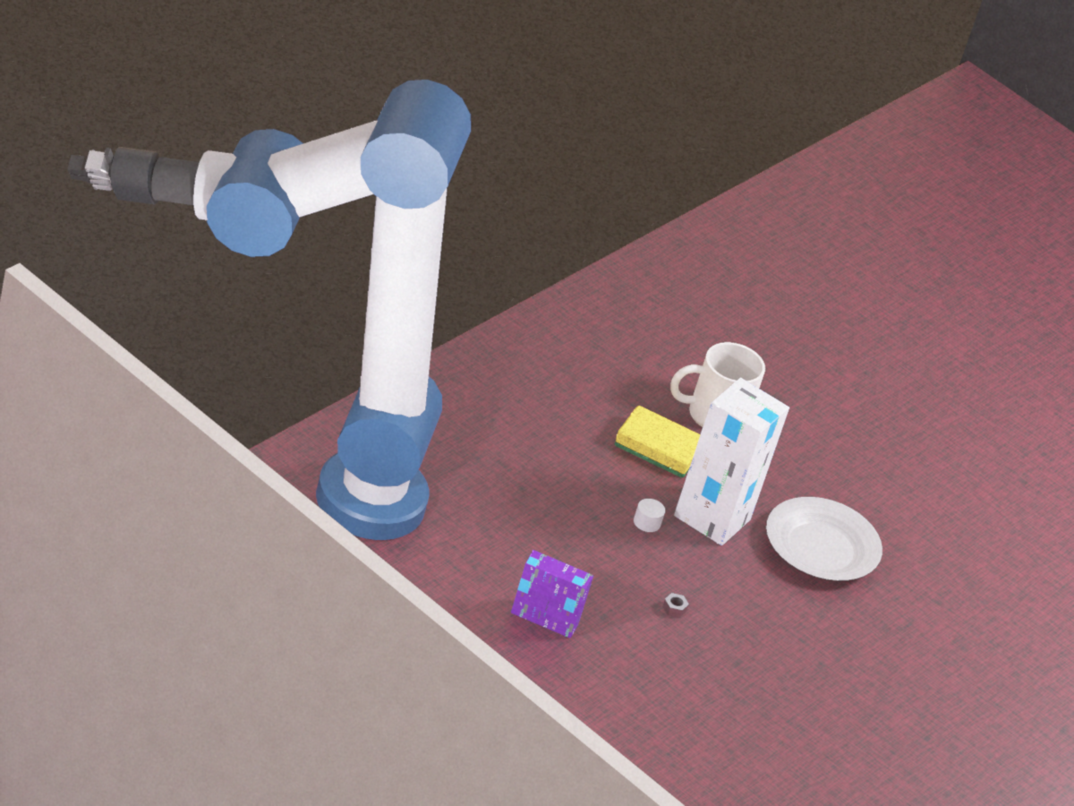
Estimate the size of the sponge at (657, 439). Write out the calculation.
True span ≈ 9.6 cm
Edge pixels: (624, 424), (693, 457)
Apparent span = √((693 − 624)² + (457 − 424)²) = 76 px
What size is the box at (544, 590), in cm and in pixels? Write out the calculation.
True span ≈ 8.0 cm
Edge pixels: (520, 580), (583, 607)
Apparent span = √((583 − 520)² + (607 − 580)²) = 69 px
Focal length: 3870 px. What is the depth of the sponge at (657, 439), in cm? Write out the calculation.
Distance = focal length × true span ÷ apparent span = 3870 × 9.6 ÷ 76 = 488.8 cm
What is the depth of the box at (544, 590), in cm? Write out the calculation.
Distance = focal length × true span ÷ apparent span = 3870 × 8.0 ÷ 69 = 448.7 cm
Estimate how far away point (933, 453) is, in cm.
499.7
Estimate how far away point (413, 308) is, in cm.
445.1
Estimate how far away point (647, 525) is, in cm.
475.5
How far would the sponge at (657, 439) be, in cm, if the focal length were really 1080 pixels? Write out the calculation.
Distance = focal length × true span ÷ apparent span = 1080 × 9.6 ÷ 76 = 136.4 cm
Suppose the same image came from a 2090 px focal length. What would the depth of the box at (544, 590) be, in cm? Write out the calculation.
Distance = focal length × true span ÷ apparent span = 2090 × 8.0 ÷ 69 = 242.3 cm
